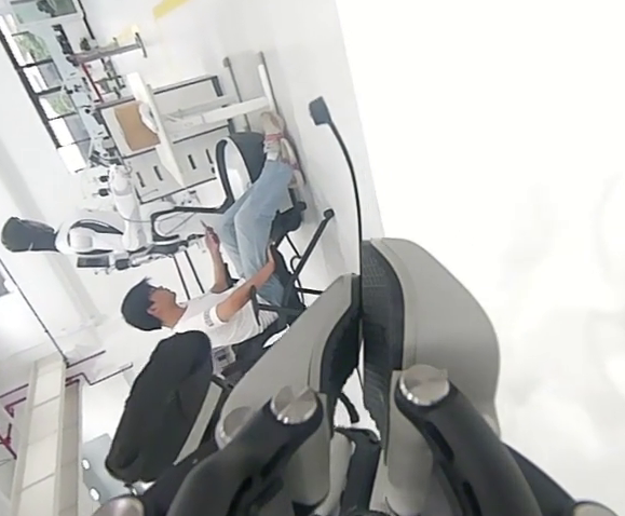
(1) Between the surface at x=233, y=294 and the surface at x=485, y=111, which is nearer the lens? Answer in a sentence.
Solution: The surface at x=485, y=111 sits closer.
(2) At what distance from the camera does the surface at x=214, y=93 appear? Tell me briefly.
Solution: Around 3.39 m.
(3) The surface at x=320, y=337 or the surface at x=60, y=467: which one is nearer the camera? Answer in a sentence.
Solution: The surface at x=320, y=337 is the nearer one.
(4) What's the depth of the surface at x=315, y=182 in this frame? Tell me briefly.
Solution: 2.49 m from the camera.
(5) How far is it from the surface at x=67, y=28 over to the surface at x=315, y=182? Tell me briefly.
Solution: Just about 4.82 m.
